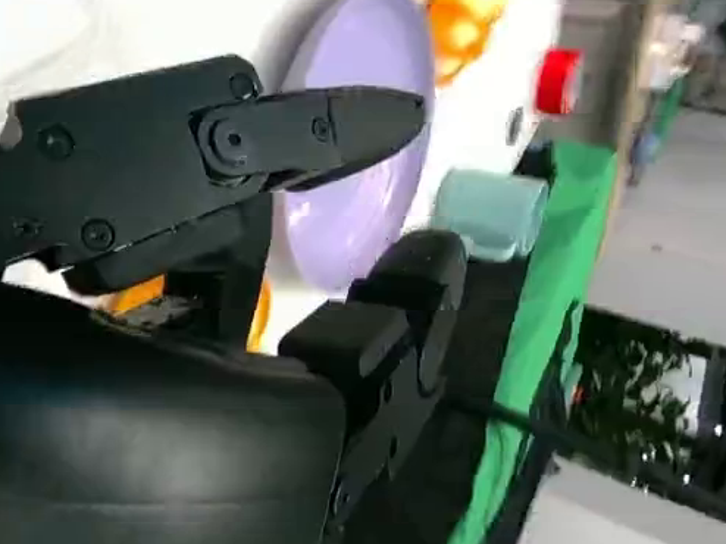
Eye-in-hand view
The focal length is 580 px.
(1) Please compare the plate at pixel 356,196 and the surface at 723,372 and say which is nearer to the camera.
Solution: the plate at pixel 356,196
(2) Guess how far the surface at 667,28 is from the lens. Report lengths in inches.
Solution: 66.3 in
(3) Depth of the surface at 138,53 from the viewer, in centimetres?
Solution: 24.0 cm
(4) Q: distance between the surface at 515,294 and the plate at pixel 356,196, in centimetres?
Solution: 63.6 cm
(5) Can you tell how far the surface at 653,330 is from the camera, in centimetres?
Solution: 394.8 cm
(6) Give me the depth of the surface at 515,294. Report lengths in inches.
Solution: 39.2 in
